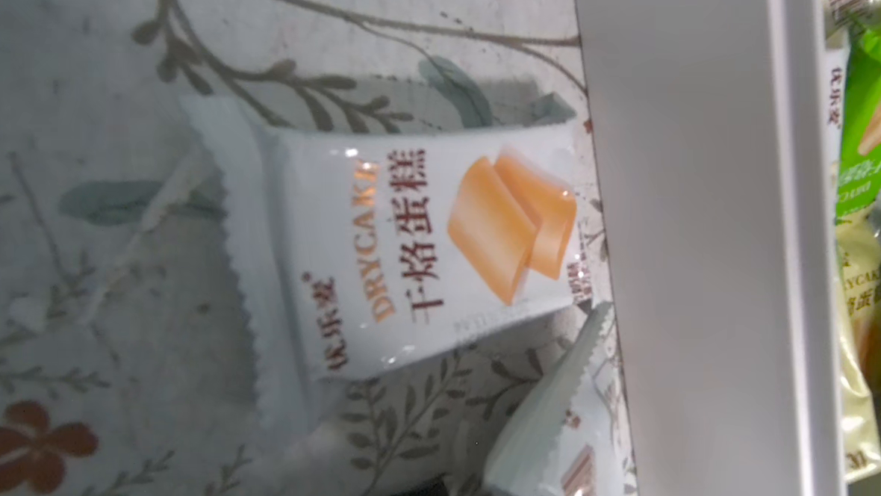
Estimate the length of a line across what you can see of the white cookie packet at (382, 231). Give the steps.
Actual size ≈ 6.9 cm
Edges: (233, 269), (570, 184)
Size in pixels = √((570 − 233)² + (269 − 184)²) = 348 px
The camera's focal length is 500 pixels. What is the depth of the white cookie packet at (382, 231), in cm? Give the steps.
Distance from the camera = focal length × actual size / size in pixels = 500 × 6.9 / 348 = 9.9 cm
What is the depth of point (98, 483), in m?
0.082
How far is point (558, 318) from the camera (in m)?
0.135
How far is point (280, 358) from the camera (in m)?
0.083
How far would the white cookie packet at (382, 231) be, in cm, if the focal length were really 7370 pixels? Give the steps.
Distance from the camera = focal length × actual size / size in pixels = 7370 × 6.9 / 348 = 146.1 cm
